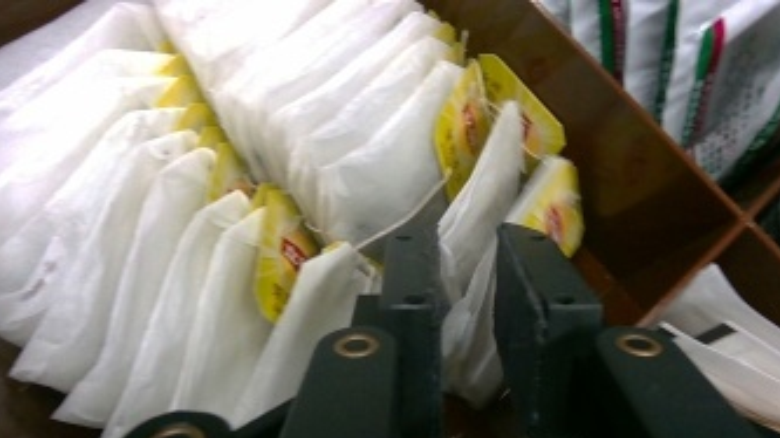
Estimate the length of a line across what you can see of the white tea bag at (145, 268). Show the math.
True size ≈ 5.7 cm
Endpoints: (78, 423), (197, 148)
Size in the image = √((197 - 78)² + (423 - 148)²) = 300 px
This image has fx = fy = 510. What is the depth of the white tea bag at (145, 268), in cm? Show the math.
Distance from the camera = focal length × true size / size in the image = 510 × 5.7 / 300 = 9.7 cm
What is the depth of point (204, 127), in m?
0.11
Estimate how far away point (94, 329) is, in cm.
9.0
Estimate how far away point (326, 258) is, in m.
0.10
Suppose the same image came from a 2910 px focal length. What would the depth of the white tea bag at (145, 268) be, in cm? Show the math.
Distance from the camera = focal length × true size / size in the image = 2910 × 5.7 / 300 = 55.3 cm
